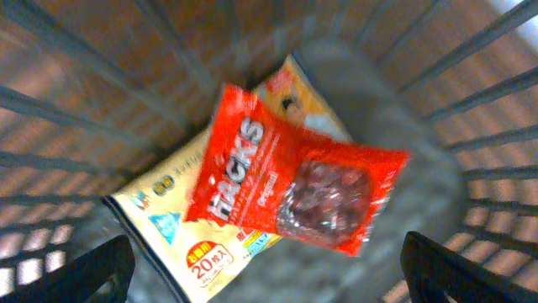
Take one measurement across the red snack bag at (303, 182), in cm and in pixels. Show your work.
Actual size ≈ 15.9 cm
Edges: (206, 152), (380, 207)
Size in the image = √((380 - 206)² + (207 - 152)²) = 182 px
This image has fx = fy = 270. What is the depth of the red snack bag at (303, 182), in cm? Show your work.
Depth = focal length × actual size / size in the image = 270 × 15.9 / 182 = 23.6 cm
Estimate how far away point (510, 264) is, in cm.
19.0
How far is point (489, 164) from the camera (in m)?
0.23
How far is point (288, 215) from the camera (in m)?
0.23
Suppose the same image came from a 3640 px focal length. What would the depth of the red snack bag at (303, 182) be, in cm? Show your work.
Depth = focal length × actual size / size in the image = 3640 × 15.9 / 182 = 318.0 cm
